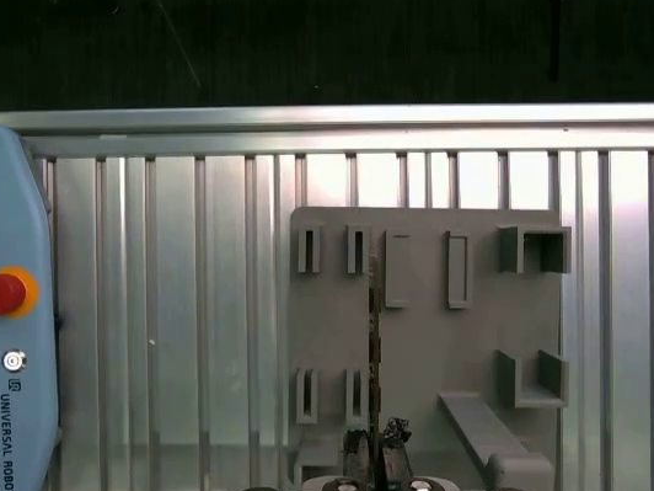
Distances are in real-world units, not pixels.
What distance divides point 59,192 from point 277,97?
84.8 centimetres

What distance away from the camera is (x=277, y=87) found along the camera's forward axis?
1.170 metres

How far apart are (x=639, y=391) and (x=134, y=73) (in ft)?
3.961

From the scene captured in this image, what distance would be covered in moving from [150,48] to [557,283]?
113.7 cm

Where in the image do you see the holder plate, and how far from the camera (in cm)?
(478, 316), 36.9 cm

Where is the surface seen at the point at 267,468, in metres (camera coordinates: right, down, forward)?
(-0.047, 0.174, 0.380)

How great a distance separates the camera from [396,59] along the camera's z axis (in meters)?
1.159

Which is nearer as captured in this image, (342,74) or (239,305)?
(239,305)

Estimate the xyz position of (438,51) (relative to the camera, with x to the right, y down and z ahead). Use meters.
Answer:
(0.266, -0.464, 1.156)

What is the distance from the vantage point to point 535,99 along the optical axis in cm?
114.6

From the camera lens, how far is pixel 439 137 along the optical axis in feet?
1.236

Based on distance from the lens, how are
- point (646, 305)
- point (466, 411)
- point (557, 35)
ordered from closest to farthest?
1. point (466, 411)
2. point (646, 305)
3. point (557, 35)

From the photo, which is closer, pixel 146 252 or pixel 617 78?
pixel 146 252

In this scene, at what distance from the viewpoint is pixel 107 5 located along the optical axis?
3.913ft

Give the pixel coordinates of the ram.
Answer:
(374,329)

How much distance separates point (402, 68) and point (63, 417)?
102.8 cm

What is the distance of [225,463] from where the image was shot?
0.382 meters

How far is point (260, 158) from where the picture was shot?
0.383m

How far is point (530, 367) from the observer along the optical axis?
14.38 inches
